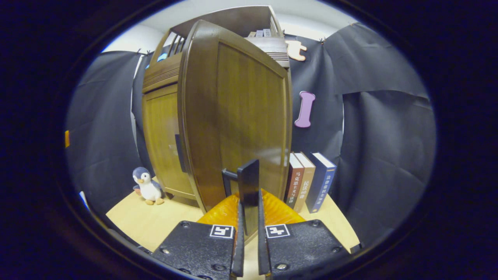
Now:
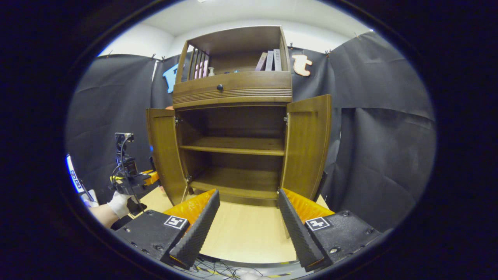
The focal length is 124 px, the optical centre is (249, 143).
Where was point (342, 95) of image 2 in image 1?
[343, 80]
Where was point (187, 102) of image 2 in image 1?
[157, 83]
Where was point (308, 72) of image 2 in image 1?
[303, 57]
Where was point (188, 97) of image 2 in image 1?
[159, 77]
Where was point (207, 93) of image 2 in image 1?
[179, 68]
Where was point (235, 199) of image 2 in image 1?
hidden
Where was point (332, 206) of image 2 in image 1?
[339, 205]
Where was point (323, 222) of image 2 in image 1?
on the gripper
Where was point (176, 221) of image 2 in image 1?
on the gripper
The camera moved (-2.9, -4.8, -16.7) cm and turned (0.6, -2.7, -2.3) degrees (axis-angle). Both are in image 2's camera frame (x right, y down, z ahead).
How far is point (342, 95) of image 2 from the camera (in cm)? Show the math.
Same point in image 1: (343, 80)
Lens distortion: too large to triangulate
Estimated depth ≈ 75.2 cm
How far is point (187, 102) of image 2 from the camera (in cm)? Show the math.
Same point in image 1: (157, 83)
Lens distortion: too large to triangulate
Estimated depth ≈ 49.5 cm
